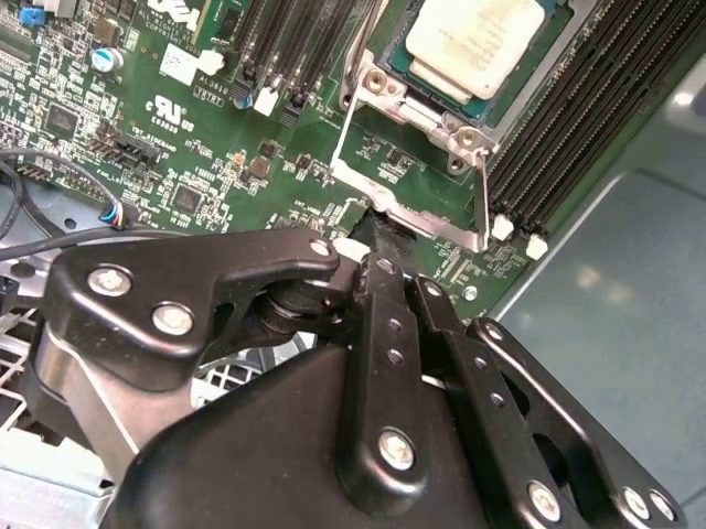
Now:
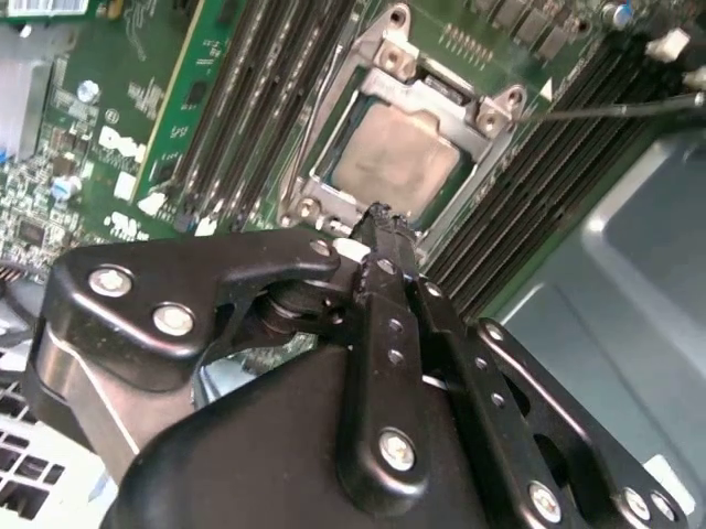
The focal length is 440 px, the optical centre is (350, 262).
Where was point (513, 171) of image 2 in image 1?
[597, 38]
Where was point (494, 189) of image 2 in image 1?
[575, 61]
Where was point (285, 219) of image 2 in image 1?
[346, 102]
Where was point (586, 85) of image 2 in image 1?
out of view
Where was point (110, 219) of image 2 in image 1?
[153, 104]
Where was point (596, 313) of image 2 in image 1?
[703, 176]
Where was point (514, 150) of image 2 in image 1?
[598, 15]
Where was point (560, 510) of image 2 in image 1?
on the gripper
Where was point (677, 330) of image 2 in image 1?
out of view
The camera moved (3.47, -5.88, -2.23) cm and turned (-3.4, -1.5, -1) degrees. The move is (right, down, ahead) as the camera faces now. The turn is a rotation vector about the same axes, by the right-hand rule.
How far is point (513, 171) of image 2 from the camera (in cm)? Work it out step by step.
Same point in image 1: (597, 38)
Lens distortion: small
Without the rotation = (597, 38) rotated by (3.4, 1.5, 1) degrees = (625, 5)
Parallax in y = 5 − 171 = -166 px
Pixels from centre = 5 − 262 = -257 px
Depth = (focal length × move down − pixels from centre × move ahead) ÷ parallax = (440 × (-5.88) − (-257) × (-2.23)) ÷ (-166) = (-2587.2 − 573.11) ÷ (-166) = -3160.31 ÷ (-166) = 19.0 cm
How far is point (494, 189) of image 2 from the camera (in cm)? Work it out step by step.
Same point in image 1: (575, 61)
Lens distortion: small
Without the rotation = (575, 61) rotated by (3.4, 1.5, 1) degrees = (601, 30)
Parallax in y = 30 − 189 = -159 px
Pixels from centre = 30 − 262 = -232 px
Depth = (focal length × move down − pixels from centre × move ahead) ÷ parallax = (440 × (-5.88) − (-232) × (-2.23)) ÷ (-159) = (-2587.2 − 517.36) ÷ (-159) = -3104.56 ÷ (-159) = 19.5 cm
